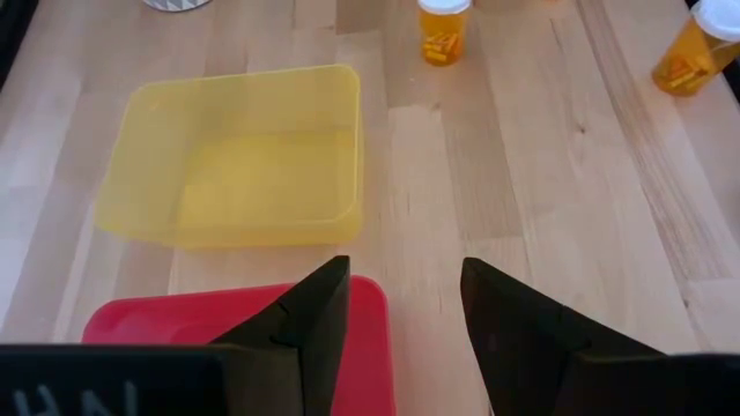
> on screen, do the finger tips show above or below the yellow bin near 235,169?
Below
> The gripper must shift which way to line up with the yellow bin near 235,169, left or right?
Left
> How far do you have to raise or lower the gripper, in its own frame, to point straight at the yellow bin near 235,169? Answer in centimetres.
Down 2 cm
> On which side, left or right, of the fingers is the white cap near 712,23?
Right
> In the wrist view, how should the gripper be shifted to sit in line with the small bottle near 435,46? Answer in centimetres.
Right 4 cm, then up 8 cm
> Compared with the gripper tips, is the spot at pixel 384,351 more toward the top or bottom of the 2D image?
Bottom
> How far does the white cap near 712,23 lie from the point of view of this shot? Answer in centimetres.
25 cm
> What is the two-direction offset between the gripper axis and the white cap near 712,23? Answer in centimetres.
Right 22 cm, then up 9 cm
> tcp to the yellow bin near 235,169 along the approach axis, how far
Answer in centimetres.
23 cm
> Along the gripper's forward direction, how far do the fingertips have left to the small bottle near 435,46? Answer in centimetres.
27 cm
